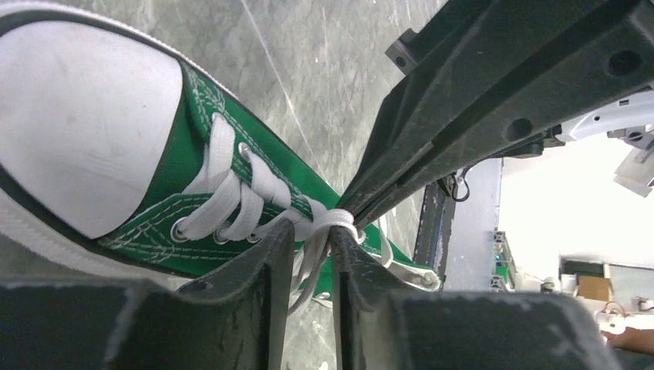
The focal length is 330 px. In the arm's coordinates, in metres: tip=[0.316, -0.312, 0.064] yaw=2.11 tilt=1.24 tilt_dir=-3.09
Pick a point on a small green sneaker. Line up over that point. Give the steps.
Small green sneaker: pixel (153, 179)
Spot straight below the gripper: (312, 226)
Gap right in the image ≈ -0.064 m
Gap up in the image ≈ 0.015 m
Image right, in the arm's axes = (cos(yaw), sin(yaw)) = (cos(2.11), sin(2.11)) = (-0.513, 0.858)
Image up, in the arm's axes = (-sin(yaw), cos(yaw)) = (-0.858, -0.513)
Move = gap right × image right + gap up × image up = -0.064 × (-0.513, 0.858) + 0.015 × (-0.858, -0.513) = (0.020, -0.063) m
New position = tip + move = (0.316, -0.312) + (0.020, -0.063) = (0.336, -0.375) m
Length of the move = √(0.020² + (-0.063)²) = 0.066 m
Lined up before moving (within 0.02 m)? 0.066 ≥ 0.02, so no
